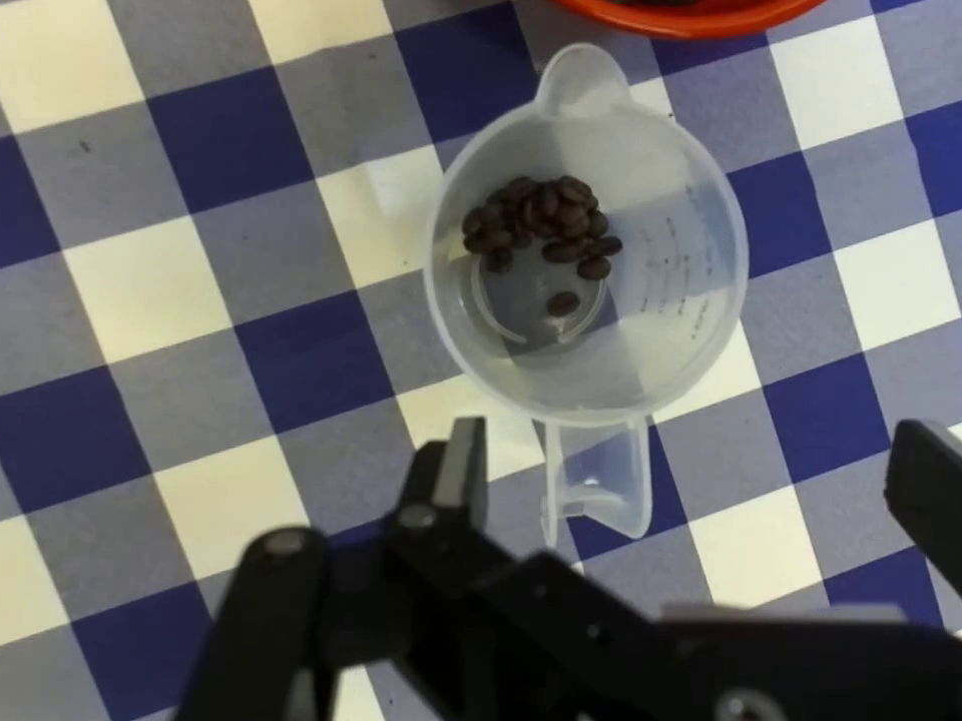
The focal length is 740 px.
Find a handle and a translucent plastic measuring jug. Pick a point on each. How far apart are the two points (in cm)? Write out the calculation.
Handle: at (597, 457), depth ≈ 27.8 cm
Translucent plastic measuring jug: at (588, 369), depth ≈ 26.8 cm
Difference in the image plane ≈ 3.4 cm
Depth difference = 27.8 - 26.8 = 1.0 cm
Distance = √(difference in the image plane² + depth difference²) = √(3.4² + 1.0²) = 3.5 cm
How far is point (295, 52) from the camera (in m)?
0.258
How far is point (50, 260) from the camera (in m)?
0.252
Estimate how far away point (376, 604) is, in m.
0.113
